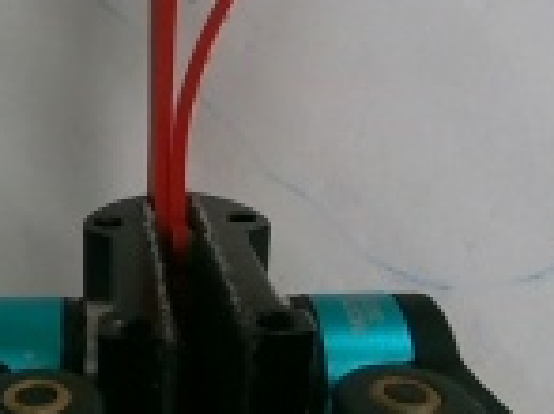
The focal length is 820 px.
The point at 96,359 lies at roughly 8 cm from the camera.
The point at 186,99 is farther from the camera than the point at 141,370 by 5 cm.
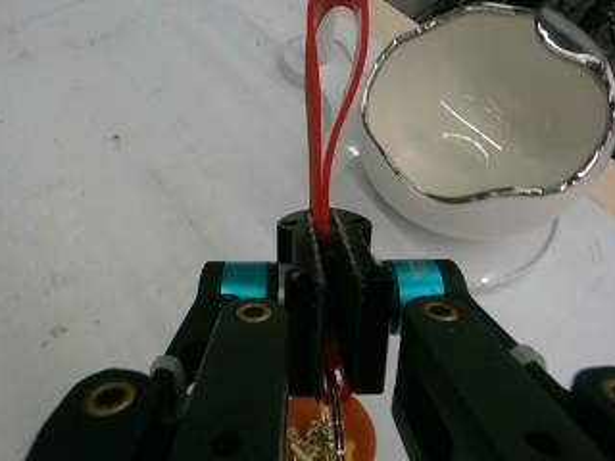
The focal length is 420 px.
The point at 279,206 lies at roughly 28 cm from the camera.
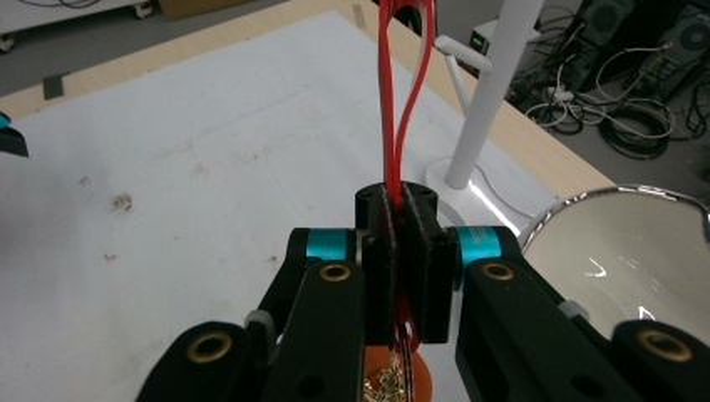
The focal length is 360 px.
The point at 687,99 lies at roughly 132 cm from the camera.
